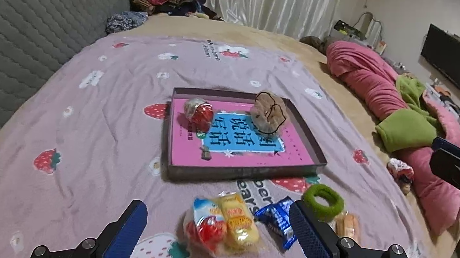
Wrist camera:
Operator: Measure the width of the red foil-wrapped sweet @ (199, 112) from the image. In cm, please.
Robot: I'd say 6.2 cm.
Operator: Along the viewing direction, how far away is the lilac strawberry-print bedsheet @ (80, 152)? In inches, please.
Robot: Around 11.2 in.
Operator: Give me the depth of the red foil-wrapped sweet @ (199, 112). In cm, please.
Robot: About 36.8 cm.
